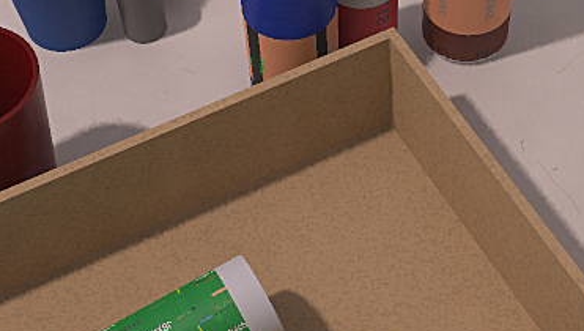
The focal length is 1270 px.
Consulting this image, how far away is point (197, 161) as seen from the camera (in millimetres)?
685

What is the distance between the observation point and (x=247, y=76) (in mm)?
774

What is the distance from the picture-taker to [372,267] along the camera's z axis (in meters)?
0.684

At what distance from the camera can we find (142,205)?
690mm

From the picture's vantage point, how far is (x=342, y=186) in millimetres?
717
